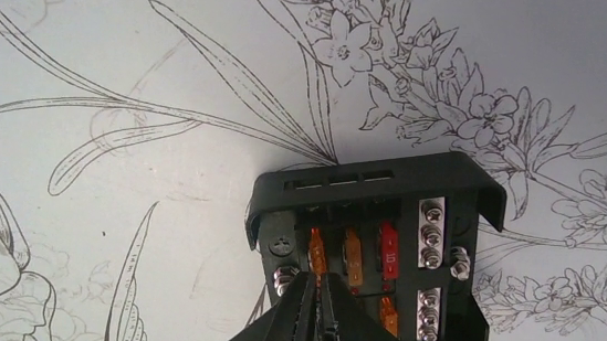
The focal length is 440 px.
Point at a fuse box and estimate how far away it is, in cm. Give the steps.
Position in the image: (390, 224)
Opposite edges: (247, 222), (474, 254)
Size in the image = sqrt((474 - 247)^2 + (254 - 222)^2) = 229 px
True size: about 8.6 cm
Depth = focal length * true size / size in the image = 440 * 8.6 / 229 = 16.5 cm
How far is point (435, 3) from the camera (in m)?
0.144
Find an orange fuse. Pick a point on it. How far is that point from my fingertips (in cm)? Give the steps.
Where the fingertips would meet: pixel (307, 282), depth: about 14.9 cm
Orange fuse: pixel (354, 249), depth: about 15.5 cm
Ahead = object depth - fingertip depth = 15.5 - 14.9 = 0.6 cm
Right of the fingertips: about 1.6 cm
Down from the fingertips: about -1.1 cm
Straight-line distance = sqrt(ahead^2 + right^2 + down^2) = sqrt(0.6^2 + 1.6^2 + (-1.1)^2) = 2.0 cm
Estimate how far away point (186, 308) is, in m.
0.200
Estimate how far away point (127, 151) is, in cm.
16.1
